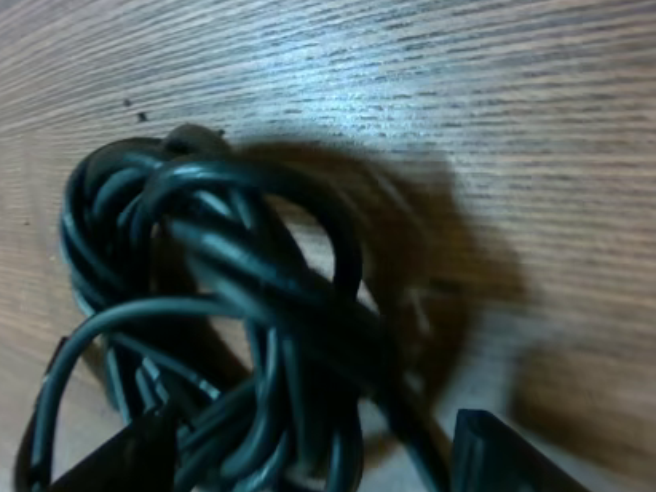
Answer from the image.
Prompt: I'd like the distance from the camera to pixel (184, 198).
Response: Roughly 0.099 metres from the viewpoint.

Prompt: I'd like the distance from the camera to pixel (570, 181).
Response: Roughly 0.089 metres from the viewpoint.

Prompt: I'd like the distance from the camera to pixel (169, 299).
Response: Roughly 0.134 metres from the viewpoint.

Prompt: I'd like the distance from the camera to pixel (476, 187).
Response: Roughly 0.099 metres from the viewpoint.

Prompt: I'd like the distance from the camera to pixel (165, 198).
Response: Roughly 0.099 metres from the viewpoint.

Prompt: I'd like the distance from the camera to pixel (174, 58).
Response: Roughly 0.147 metres from the viewpoint.

